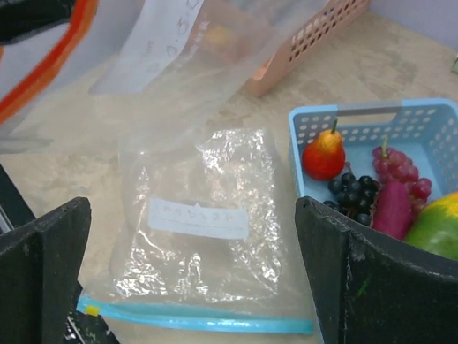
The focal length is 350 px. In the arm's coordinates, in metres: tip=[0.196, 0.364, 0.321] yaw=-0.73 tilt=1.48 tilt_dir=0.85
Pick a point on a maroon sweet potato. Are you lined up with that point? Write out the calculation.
Maroon sweet potato: pixel (394, 210)
Where the gripper would land if lowered straight down: (224, 320)
Gap right in the image ≈ 0.201 m
Gap up in the image ≈ 0.106 m
Image right, in the arm's axes = (cos(yaw), sin(yaw)) = (cos(-0.73), sin(-0.73)) = (0.745, -0.667)
Image up, in the arm's axes = (-sin(yaw), cos(yaw)) = (0.667, 0.745)
Move = gap right · image right + gap up · image up = 0.201 · (0.745, -0.667) + 0.106 · (0.667, 0.745) = (0.220, -0.055) m
Target = tip + move = (0.196, 0.364) + (0.220, -0.055) = (0.416, 0.309) m
Distance to move = √(0.220² + (-0.055)²) = 0.227 m
Lined up (within 0.02 m)? 0.227 ≥ 0.02, so no
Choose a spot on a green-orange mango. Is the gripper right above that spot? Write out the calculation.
Green-orange mango: pixel (445, 229)
Where the gripper would land if lowered straight down: (224, 320)
Gap right in the image ≈ 0.226 m
Gap up in the image ≈ 0.067 m
Image right, in the arm's axes = (cos(yaw), sin(yaw)) = (cos(-0.73), sin(-0.73)) = (0.745, -0.667)
Image up, in the arm's axes = (-sin(yaw), cos(yaw)) = (0.667, 0.745)
Move = gap right · image right + gap up · image up = 0.226 · (0.745, -0.667) + 0.067 · (0.667, 0.745) = (0.213, -0.101) m
Target = tip + move = (0.196, 0.364) + (0.213, -0.101) = (0.409, 0.263) m
Distance to move = √(0.213² + (-0.101)²) = 0.236 m
Lined up (within 0.02 m)? 0.236 ≥ 0.02, so no
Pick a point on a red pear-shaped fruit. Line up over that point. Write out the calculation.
Red pear-shaped fruit: pixel (323, 156)
Where the gripper would land if lowered straight down: (224, 320)
Gap right in the image ≈ 0.137 m
Gap up in the image ≈ 0.187 m
Image right, in the arm's axes = (cos(yaw), sin(yaw)) = (cos(-0.73), sin(-0.73)) = (0.745, -0.667)
Image up, in the arm's axes = (-sin(yaw), cos(yaw)) = (0.667, 0.745)
Move = gap right · image right + gap up · image up = 0.137 · (0.745, -0.667) + 0.187 · (0.667, 0.745) = (0.227, 0.048) m
Target = tip + move = (0.196, 0.364) + (0.227, 0.048) = (0.423, 0.412) m
Distance to move = √(0.227² + 0.048²) = 0.232 m
Lined up before the move (within 0.02 m)? 0.232 ≥ 0.02, so no
